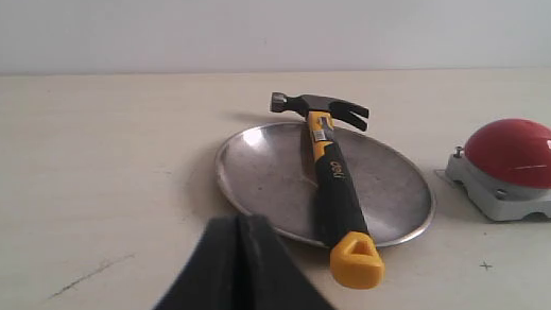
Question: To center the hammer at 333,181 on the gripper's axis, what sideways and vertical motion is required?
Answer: Move the gripper 8 centimetres right and 13 centimetres down.

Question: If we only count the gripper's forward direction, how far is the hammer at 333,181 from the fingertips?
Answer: Around 28 centimetres forward.

